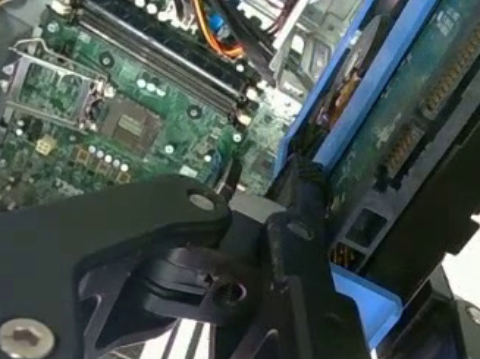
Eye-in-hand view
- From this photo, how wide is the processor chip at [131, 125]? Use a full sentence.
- Measured across, the processor chip at [131, 125] comes to 4.2 centimeters.
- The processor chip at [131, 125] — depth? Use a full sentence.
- The processor chip at [131, 125] lies at roughly 46.6 centimeters from the camera.
